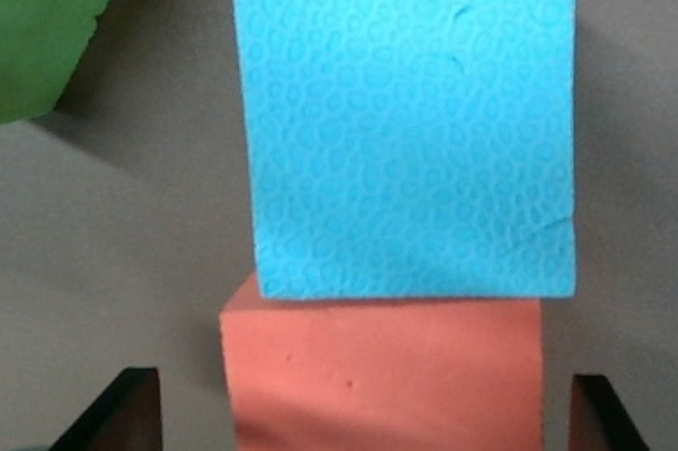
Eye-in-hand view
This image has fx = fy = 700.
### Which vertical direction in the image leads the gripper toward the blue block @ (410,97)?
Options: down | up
up

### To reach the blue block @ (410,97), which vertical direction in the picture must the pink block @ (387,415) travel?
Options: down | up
up

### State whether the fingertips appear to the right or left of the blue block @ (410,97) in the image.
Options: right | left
left

